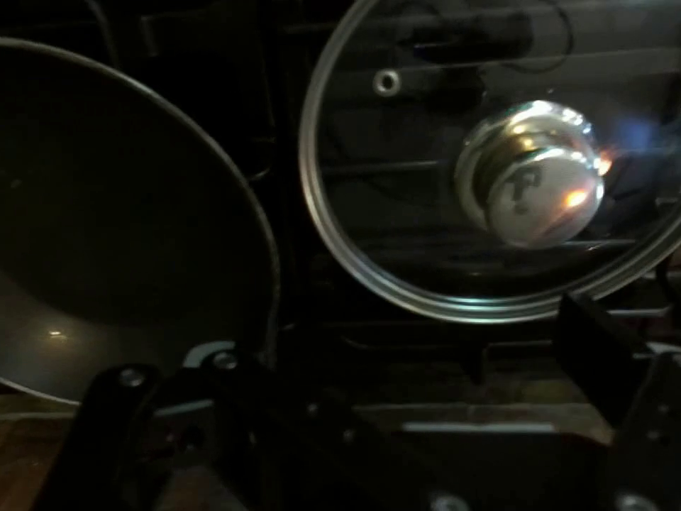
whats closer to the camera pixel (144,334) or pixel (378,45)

Pixel (378,45)

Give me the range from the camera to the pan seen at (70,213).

~265 mm

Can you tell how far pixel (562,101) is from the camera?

~263 mm

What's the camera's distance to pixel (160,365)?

~298 mm

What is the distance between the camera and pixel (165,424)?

~107 mm

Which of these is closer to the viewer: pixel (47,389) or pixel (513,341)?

Pixel (47,389)

